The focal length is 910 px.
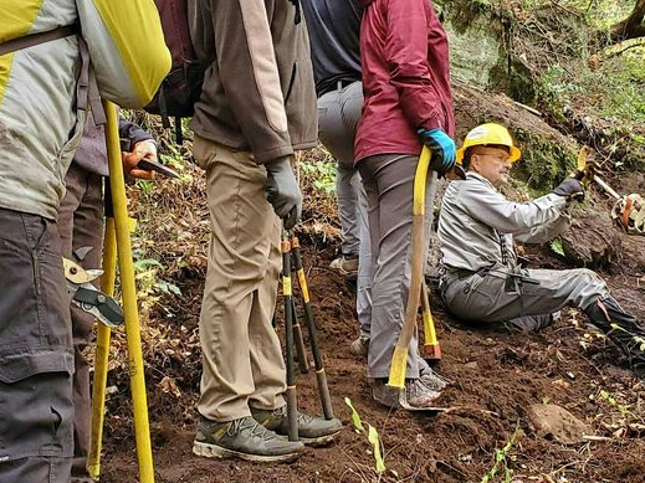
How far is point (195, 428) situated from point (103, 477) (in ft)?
2.07

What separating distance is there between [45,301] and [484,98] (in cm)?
731

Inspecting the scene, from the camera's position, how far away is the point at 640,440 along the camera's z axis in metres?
4.93

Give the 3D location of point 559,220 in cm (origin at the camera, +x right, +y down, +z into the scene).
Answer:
(156, -14, 597)

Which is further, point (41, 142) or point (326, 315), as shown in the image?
point (326, 315)

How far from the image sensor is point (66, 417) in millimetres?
2522

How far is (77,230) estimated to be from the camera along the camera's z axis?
3.59 meters

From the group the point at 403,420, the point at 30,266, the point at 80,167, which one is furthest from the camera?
the point at 403,420

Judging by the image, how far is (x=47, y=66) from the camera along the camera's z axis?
8.20 ft

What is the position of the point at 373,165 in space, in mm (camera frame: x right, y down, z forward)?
(285, -423, 5077)

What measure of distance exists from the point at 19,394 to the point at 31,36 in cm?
96

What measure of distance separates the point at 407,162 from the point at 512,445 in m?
1.60

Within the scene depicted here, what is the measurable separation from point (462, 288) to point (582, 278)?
85cm

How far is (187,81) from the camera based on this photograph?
402cm

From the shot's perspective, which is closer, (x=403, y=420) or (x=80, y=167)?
(x=80, y=167)

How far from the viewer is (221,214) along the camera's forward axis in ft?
13.1

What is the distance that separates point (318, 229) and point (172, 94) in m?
3.30

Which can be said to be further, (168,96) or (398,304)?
(398,304)

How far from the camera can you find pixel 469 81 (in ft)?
31.4

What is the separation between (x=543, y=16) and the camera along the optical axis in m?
11.3

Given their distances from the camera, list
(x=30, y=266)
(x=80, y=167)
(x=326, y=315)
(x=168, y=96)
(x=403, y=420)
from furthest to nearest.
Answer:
(x=326, y=315) → (x=403, y=420) → (x=168, y=96) → (x=80, y=167) → (x=30, y=266)

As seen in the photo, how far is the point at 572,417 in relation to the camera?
5304 mm

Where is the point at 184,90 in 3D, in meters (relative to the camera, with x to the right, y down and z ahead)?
(-0.61, -0.67, 4.03)
